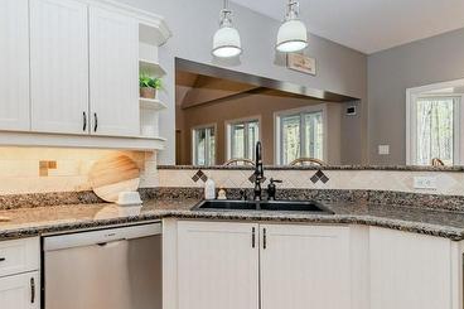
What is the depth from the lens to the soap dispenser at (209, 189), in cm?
242.4
